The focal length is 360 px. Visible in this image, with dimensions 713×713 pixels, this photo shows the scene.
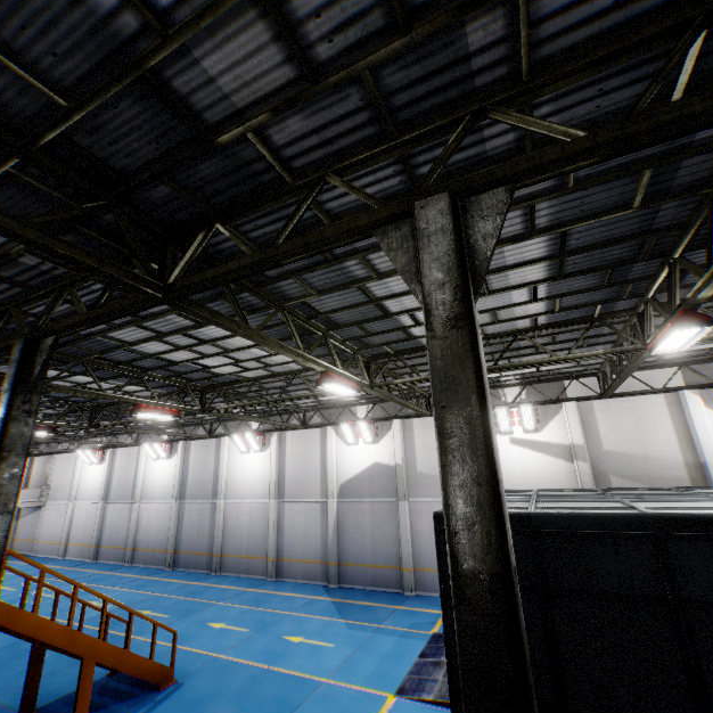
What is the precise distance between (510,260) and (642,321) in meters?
4.85

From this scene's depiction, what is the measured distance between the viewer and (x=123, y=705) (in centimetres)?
934

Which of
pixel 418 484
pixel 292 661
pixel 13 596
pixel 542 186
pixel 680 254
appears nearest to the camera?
pixel 542 186

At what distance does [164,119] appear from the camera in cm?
398

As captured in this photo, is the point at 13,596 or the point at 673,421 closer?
the point at 673,421

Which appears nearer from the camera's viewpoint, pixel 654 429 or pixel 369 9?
pixel 369 9

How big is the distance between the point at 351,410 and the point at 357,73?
18.1 m

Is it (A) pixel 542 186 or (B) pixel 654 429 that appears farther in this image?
(B) pixel 654 429

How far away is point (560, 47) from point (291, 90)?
8.61ft

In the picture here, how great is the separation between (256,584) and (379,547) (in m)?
7.05

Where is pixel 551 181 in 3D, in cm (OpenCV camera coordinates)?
(272, -243, 506)

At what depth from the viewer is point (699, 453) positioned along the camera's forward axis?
13547mm

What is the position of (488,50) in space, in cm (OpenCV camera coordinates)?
(124, -289, 344)

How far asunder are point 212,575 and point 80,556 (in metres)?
13.7

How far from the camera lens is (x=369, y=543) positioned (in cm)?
1823

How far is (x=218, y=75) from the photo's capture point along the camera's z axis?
3574 mm

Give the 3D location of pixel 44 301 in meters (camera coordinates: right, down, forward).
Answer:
(-6.66, -1.18, 7.83)

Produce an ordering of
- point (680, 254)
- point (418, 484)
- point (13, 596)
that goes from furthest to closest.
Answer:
point (13, 596) → point (418, 484) → point (680, 254)

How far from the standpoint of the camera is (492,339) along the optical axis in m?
10.7

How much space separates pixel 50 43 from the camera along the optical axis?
10.7 ft

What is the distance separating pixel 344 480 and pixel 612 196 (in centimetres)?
1750

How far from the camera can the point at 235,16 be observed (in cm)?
312

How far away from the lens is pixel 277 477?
2143cm
